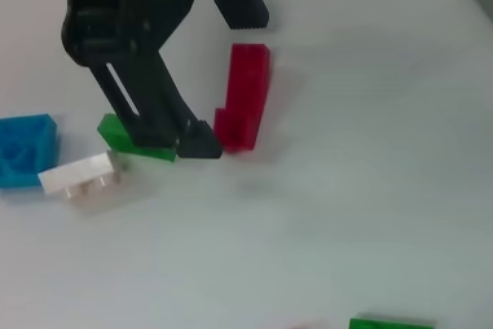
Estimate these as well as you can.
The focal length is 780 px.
Question: Can I get the width of the dark red block @ x=236, y=123, in mm?
Answer: 17 mm

Question: Let me know the depth of the dark red block @ x=236, y=123.
A. 566 mm
B. 335 mm
C. 957 mm
Answer: B. 335 mm

Question: How long is it, the dark red block @ x=236, y=123?
A. 28 mm
B. 16 mm
C. 50 mm
D. 90 mm
Answer: C. 50 mm

